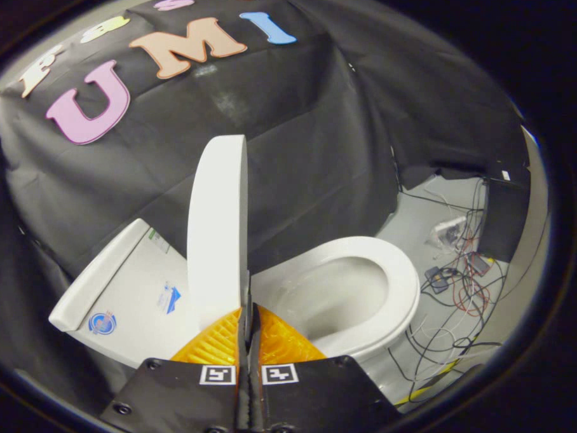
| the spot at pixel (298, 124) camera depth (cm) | 69 |
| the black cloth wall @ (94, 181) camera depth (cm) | 42 |
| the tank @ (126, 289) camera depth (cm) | 24 |
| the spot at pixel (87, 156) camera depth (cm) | 39 |
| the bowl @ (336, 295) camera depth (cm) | 44 |
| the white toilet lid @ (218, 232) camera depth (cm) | 12 |
